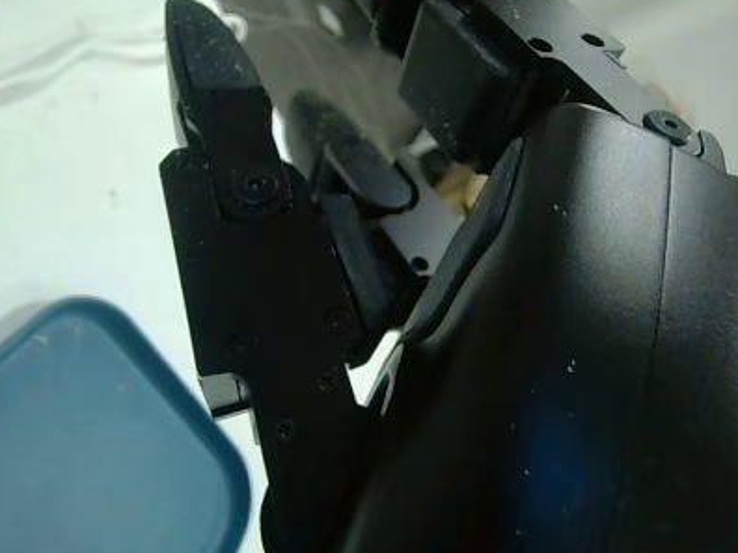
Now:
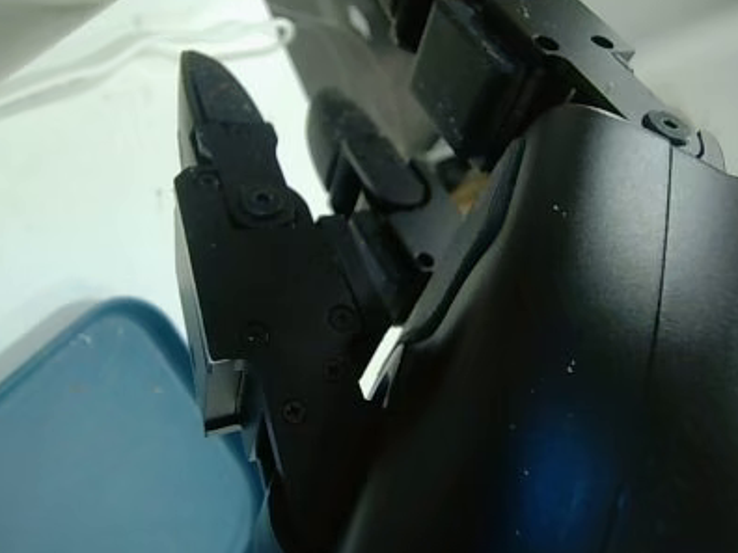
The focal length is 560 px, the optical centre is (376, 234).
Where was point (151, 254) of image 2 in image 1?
[108, 253]
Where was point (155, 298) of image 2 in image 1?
[113, 297]
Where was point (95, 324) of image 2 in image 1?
[50, 324]
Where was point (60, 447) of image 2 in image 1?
[20, 446]
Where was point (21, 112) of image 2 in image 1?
out of view
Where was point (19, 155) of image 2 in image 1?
out of view
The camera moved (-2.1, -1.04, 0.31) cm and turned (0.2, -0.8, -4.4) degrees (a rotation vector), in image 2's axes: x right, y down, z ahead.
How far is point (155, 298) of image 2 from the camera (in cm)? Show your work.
In image 1: (113, 297)
Lens distortion: small
With the camera's turn undone = (113, 297) rotated by (-0.2, 0.8, 4.4) degrees = (118, 279)
Shift in x = 118 - 155 = -37 px
Pixels from centre = 118 - 376 = -258 px
Depth = (focal length * move right - pixels from centre * move ahead) / shift = (560 * (-2.1) - (-258) * 0.31) / (-37) = (-1176 - (-79.98)) / (-37) = -1096.02 / (-37) = 29.6 cm
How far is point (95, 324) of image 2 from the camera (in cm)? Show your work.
In image 1: (50, 324)
Lens distortion: small
With the camera's turn undone = (50, 324) rotated by (-0.2, 0.8, 4.4) degrees = (54, 300)
Shift in x = 54 - 95 = -41 px
Pixels from centre = 54 - 376 = -322 px
Depth = (focal length * move right - pixels from centre * move ahead) / shift = (560 * (-2.1) - (-322) * 0.31) / (-41) = (-1176 - (-99.82)) / (-41) = -1076.18 / (-41) = 26.2 cm
